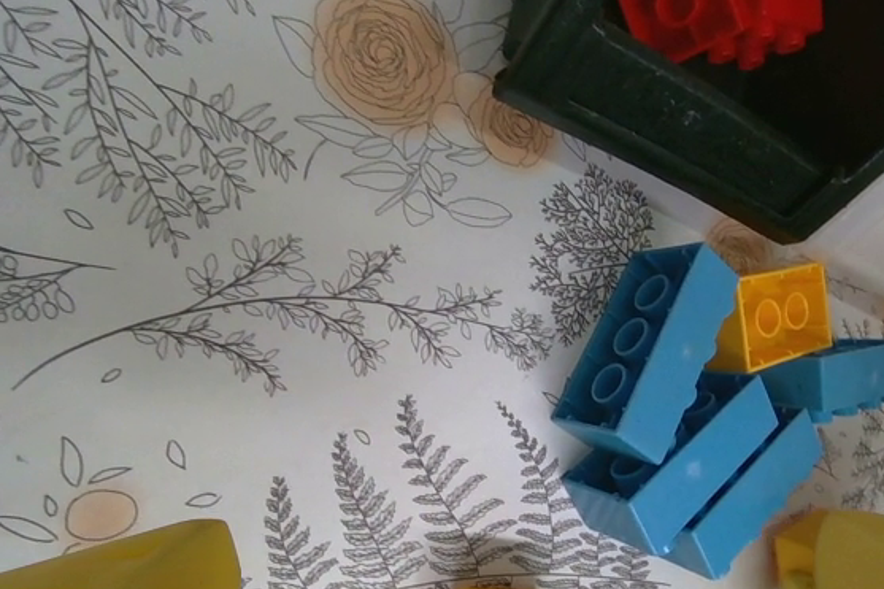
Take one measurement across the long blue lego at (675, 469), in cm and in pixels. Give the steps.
Real size: about 6.8 cm
Edges: (593, 528), (770, 404)
Apparent size = sqrt((770 - 593)^2 + (528 - 404)^2) = 216 px
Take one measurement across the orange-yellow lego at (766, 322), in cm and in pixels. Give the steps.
Real size: about 3.1 cm
Edges: (757, 275), (775, 364)
Apparent size = sqrt((775 - 757)^2 + (364 - 275)^2) = 91 px
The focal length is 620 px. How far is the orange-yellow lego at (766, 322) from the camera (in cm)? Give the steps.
Depth = focal length * real size / apparent size = 620 * 3.1 / 91 = 21.1 cm
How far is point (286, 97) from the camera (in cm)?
15.2
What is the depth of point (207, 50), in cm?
14.3
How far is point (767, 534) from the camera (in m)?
0.24
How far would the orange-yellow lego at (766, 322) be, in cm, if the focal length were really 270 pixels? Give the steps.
Depth = focal length * real size / apparent size = 270 * 3.1 / 91 = 9.2 cm
